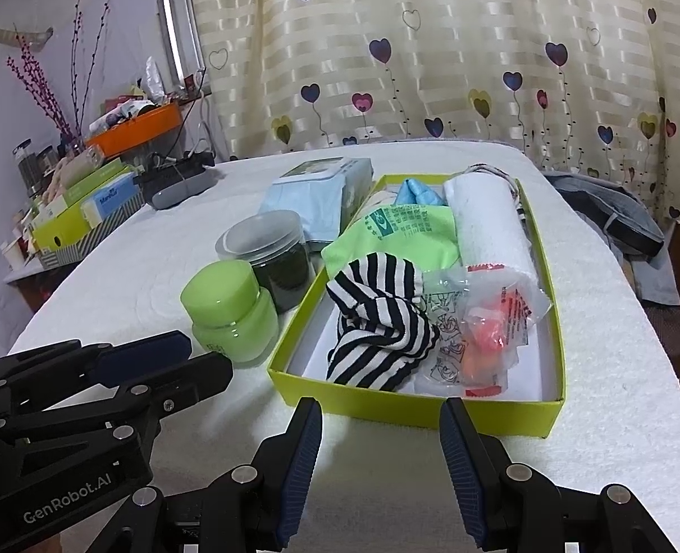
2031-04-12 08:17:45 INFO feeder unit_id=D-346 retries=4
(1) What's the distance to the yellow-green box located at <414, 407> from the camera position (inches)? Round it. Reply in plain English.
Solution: In this image, the depth of the yellow-green box located at <414, 407> is roughly 6 inches.
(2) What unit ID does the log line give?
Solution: D-346
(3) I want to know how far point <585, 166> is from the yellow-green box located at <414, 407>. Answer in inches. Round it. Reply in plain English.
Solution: The yellow-green box located at <414, 407> lies at a distance from point <585, 166> of about 36 inches.
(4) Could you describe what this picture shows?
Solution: A black robot gripper faces a white-covered surface with a shallow yellow-green box of cloths, a white roll and a clear packet, with jars beside it and a heart-patterned curtain behind.
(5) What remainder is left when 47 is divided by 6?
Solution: The remainder is 5, because 6 times 7 is 42 and 47 minus 42 is 5.
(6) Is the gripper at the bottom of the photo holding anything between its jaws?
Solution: No, its jaws are open and there is nothing between them.
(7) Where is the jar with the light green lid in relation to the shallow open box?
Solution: The jar is on the white-covered surface, just to the left of the box.
